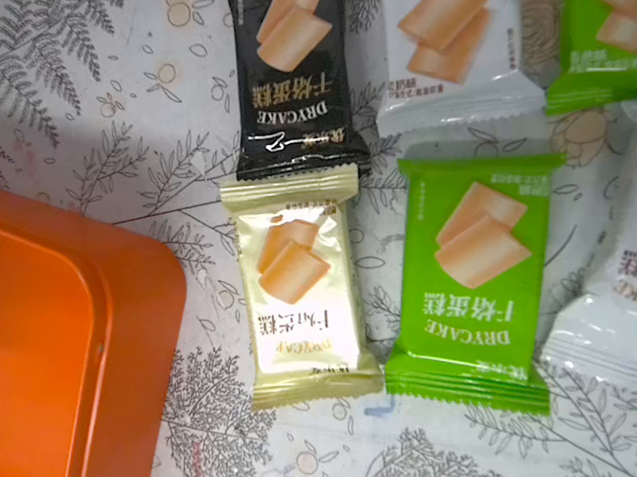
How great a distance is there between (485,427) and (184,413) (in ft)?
0.413

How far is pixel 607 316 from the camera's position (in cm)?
17.0

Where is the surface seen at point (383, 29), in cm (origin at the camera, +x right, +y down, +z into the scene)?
(2.4, -7.3, 19.6)

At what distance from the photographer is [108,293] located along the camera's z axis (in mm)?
170

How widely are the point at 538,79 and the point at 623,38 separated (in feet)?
0.085

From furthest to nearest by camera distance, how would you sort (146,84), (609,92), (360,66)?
(146,84), (360,66), (609,92)

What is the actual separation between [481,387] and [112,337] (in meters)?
0.129

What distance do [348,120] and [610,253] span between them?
3.67 inches

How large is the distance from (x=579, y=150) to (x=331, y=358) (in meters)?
0.109

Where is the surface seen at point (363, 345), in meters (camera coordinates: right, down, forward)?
(0.016, 0.037, 0.191)

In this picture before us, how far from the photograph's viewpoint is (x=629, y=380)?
17.4 centimetres

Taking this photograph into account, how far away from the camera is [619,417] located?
0.597 feet

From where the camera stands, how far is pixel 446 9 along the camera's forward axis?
176 mm

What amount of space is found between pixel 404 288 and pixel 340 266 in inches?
0.93

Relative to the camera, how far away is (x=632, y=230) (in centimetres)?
16.3

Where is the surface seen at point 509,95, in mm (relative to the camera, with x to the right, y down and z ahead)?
(62, -44, 174)

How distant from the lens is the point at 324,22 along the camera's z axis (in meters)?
0.186

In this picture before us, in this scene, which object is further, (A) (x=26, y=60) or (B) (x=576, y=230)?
(A) (x=26, y=60)

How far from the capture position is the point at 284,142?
19.3 centimetres

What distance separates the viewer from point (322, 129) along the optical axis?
18.7 cm

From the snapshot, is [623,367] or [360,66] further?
[360,66]

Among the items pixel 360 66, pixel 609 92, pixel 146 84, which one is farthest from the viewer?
pixel 146 84

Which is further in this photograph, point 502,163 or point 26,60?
point 26,60
